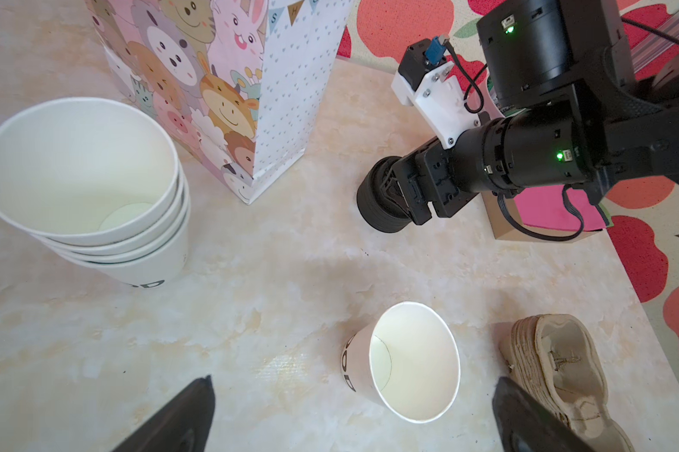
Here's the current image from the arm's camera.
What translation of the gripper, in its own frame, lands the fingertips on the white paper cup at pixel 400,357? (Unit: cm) 5.3 centimeters right, then 18.4 centimeters down, then 16.7 centimeters forward
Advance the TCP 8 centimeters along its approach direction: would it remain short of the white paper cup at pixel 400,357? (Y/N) Y
